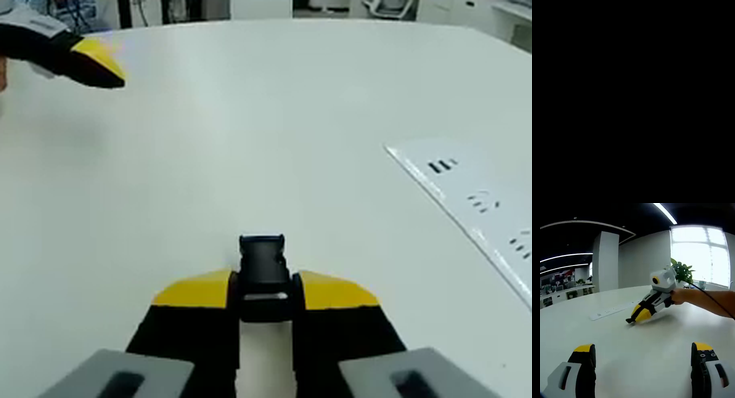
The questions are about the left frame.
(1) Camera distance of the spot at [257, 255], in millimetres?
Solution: 143
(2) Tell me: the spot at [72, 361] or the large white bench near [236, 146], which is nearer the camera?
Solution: spot at [72, 361]
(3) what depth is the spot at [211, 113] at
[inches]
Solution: 10.5
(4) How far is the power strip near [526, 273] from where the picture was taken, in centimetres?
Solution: 14.1
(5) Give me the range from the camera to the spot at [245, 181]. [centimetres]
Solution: 20.2
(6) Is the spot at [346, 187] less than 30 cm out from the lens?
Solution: Yes
